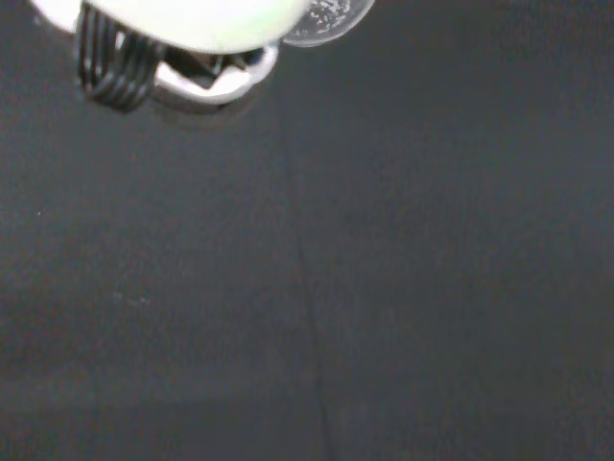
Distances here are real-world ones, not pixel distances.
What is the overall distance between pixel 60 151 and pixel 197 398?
7.38 inches

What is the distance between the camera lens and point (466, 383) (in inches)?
13.95

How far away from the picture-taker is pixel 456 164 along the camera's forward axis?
0.46 meters

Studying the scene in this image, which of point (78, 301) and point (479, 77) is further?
point (479, 77)

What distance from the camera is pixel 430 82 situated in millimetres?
514

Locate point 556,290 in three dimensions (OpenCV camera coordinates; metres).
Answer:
(0.172, 0.041, 0.412)

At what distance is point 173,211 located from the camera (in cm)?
37.8

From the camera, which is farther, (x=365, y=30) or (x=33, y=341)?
(x=365, y=30)

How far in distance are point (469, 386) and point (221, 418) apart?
149 millimetres

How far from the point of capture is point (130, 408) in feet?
0.99

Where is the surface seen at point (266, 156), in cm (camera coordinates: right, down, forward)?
(-3.1, -5.5, 42.3)

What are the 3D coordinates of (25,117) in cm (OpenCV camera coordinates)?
(-18.9, -7.6, 39.3)

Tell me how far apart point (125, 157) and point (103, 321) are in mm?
119

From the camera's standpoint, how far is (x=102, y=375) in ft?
1.02

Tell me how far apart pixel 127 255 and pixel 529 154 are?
331 mm

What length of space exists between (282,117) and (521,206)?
195 mm

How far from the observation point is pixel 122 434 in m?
0.29

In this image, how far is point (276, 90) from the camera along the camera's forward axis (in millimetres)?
463

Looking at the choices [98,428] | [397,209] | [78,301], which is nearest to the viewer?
[98,428]

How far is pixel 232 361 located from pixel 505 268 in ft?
0.67

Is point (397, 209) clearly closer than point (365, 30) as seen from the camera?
Yes

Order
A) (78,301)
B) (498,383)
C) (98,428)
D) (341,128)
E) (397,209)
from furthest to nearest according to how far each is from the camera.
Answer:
1. (341,128)
2. (397,209)
3. (498,383)
4. (78,301)
5. (98,428)

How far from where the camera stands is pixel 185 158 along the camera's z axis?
0.40m
